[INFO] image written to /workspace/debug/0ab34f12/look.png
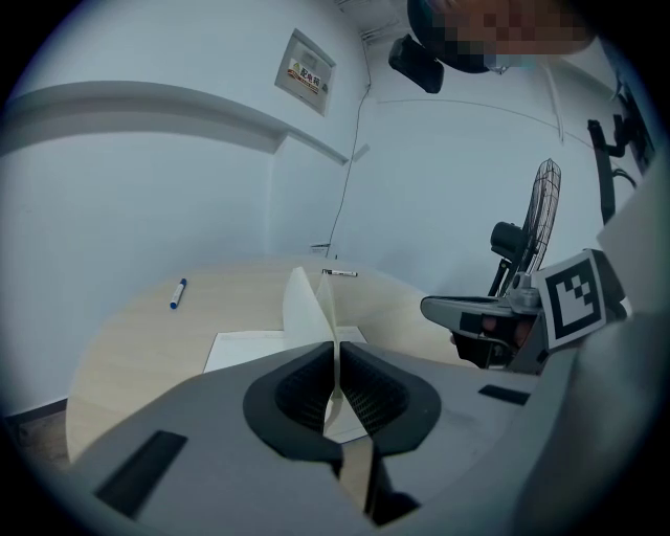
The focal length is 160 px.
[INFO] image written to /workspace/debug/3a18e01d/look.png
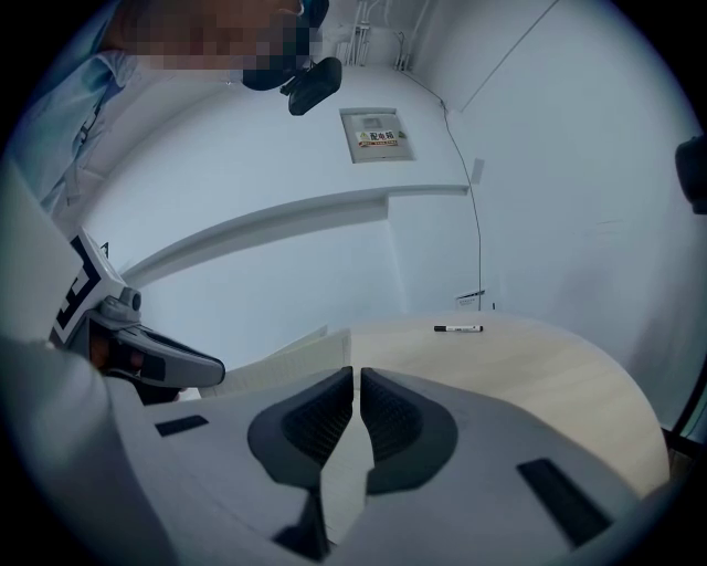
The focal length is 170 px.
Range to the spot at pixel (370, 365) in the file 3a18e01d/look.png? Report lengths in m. 0.40 meters
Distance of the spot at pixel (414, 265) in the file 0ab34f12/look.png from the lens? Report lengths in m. 1.33 meters
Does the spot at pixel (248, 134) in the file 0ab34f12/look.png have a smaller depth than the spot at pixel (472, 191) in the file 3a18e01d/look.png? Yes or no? Yes
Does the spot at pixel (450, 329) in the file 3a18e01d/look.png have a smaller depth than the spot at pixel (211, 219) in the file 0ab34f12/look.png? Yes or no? Yes
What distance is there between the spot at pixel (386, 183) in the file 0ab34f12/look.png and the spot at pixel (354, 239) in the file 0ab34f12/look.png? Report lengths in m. 0.62 meters
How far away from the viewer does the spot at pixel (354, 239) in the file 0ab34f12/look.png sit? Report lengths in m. 1.61 meters
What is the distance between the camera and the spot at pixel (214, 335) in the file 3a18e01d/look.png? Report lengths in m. 0.97 meters
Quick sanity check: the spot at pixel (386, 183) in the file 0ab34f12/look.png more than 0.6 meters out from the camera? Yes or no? Yes
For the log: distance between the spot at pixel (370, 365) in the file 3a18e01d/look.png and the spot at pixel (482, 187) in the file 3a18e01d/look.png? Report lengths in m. 1.52 meters
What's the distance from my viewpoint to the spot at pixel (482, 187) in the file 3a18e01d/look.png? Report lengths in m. 1.05 meters
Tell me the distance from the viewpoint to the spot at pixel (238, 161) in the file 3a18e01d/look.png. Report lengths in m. 0.84 meters
